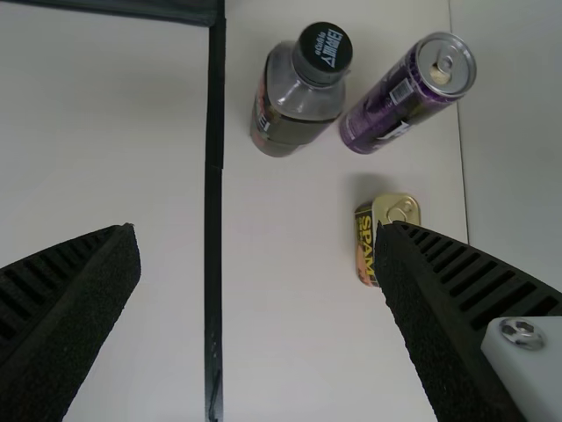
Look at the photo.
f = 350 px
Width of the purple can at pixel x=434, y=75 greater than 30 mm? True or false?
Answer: True
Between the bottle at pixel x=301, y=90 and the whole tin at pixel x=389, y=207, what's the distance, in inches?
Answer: Around 7 in.
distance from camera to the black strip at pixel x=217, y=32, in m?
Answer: About 0.40 m from the camera.
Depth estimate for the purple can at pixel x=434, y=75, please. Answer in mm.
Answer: The purple can at pixel x=434, y=75 sits about 273 mm away.
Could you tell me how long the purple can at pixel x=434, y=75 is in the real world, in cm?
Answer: around 16 cm
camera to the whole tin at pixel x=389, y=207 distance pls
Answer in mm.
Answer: About 362 mm.
